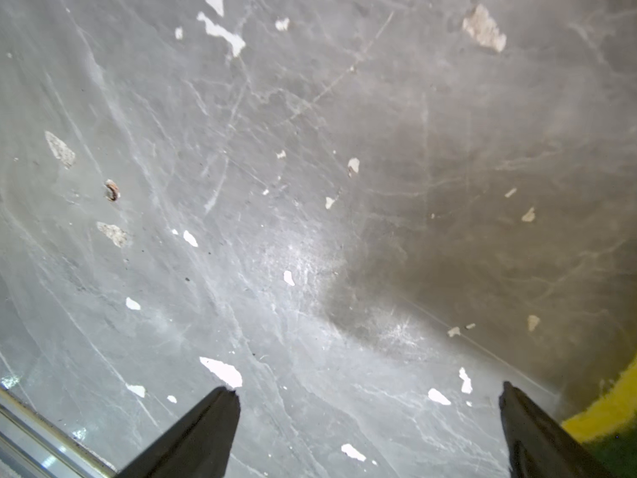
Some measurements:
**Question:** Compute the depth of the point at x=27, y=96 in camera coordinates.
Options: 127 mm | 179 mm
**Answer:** 179 mm

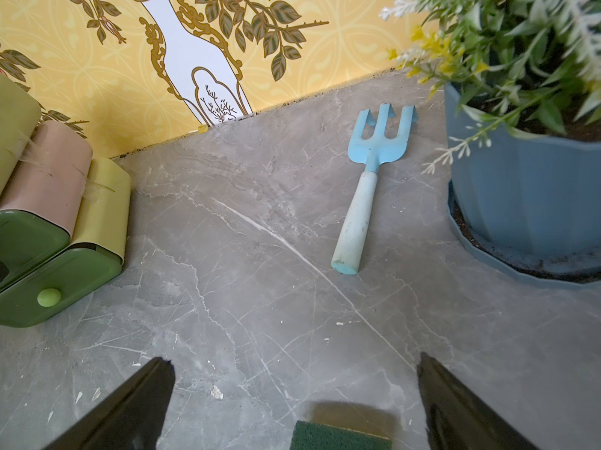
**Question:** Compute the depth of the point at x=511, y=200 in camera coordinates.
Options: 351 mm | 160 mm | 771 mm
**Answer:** 160 mm

